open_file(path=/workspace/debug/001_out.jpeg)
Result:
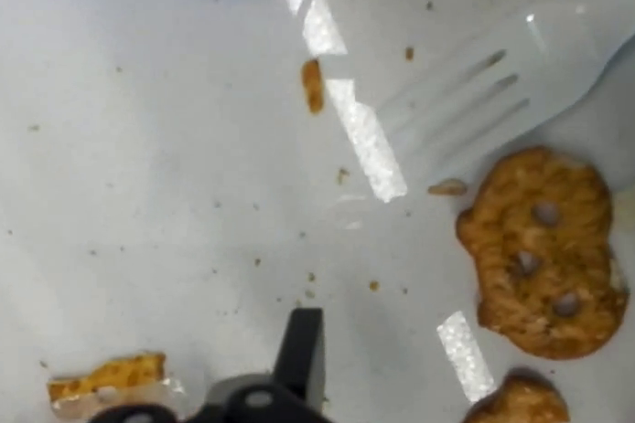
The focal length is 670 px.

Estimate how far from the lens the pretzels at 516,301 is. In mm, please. 185
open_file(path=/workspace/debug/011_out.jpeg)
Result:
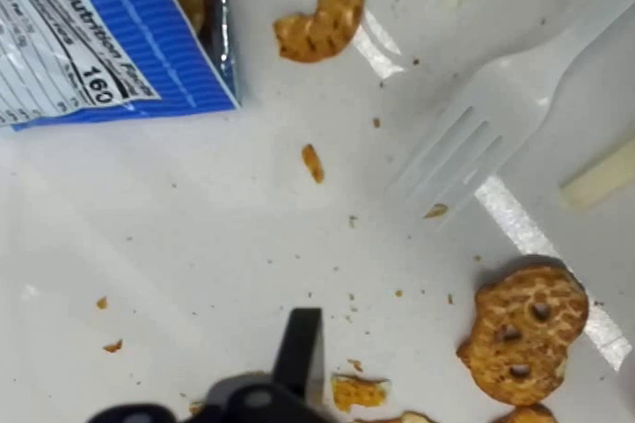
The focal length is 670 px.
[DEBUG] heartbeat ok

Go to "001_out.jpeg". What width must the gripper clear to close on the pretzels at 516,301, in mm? 36
